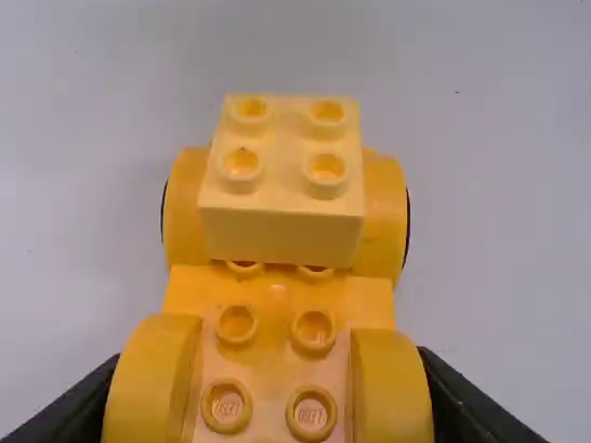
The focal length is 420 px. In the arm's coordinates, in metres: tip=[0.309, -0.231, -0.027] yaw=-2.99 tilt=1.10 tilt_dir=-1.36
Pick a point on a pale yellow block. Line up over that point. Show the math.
Pale yellow block: at (284, 234)
Where the gripper would land: (270, 373)
Error right in the image ≈ 0.006 m
Error up in the image ≈ 0.019 m
Image right, in the arm's axes = (cos(yaw), sin(yaw)) = (cos(-2.99), sin(-2.99)) = (-0.989, -0.151)
Image up, in the arm's axes = (-sin(yaw), cos(yaw)) = (0.151, -0.989)
Move = error right * image right + error up * image up = 0.006 * (-0.989, -0.151) + 0.019 * (0.151, -0.989) = (-0.003, -0.020) m
Goal = tip + move = (0.309, -0.231) + (-0.003, -0.020) = (0.306, -0.251) m
Distance to move = sqrt((-0.003)^2 + (-0.020)^2) = 0.02022 m
Already lined up (within 0.02 m)? 0.02022 >= 0.02, so no
